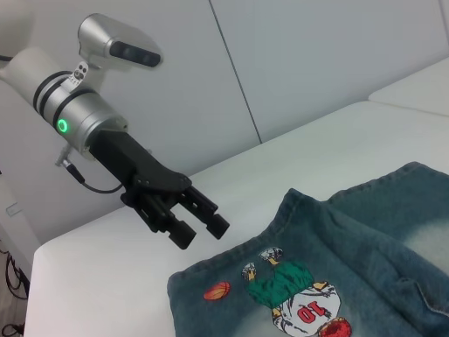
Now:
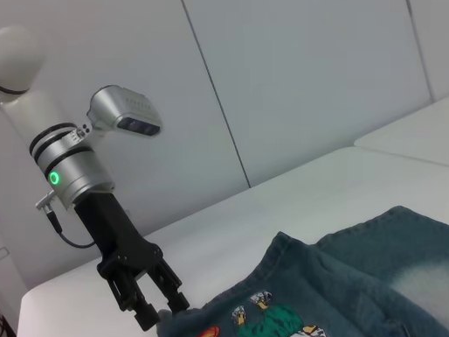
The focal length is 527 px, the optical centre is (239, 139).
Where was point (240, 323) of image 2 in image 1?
[250, 279]
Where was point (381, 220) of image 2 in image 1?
[395, 176]
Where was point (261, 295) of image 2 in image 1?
[272, 251]
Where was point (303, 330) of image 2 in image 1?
[314, 286]
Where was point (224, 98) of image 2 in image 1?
[235, 52]
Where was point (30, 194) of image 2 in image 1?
[39, 150]
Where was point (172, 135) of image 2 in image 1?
[181, 90]
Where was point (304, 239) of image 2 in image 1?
[315, 196]
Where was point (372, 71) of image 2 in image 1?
[389, 22]
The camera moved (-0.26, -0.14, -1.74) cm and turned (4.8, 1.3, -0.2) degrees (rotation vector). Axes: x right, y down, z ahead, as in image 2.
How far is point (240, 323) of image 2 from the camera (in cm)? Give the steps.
Same point in image 1: (250, 279)
Lens distortion: small
Without the rotation = (250, 279) rotated by (-4.8, -1.3, 0.2) degrees = (238, 327)
Shift in y = 327 − 323 = 4 px, too small to triangulate
Estimated depth ≈ 52.5 cm
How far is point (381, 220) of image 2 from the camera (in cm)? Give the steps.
Same point in image 1: (395, 176)
Lens distortion: small
Without the rotation = (395, 176) rotated by (-4.8, -1.3, 0.2) degrees = (383, 221)
Shift in x = 383 − 381 = 2 px, too small to triangulate
Estimated depth ≈ 61.5 cm
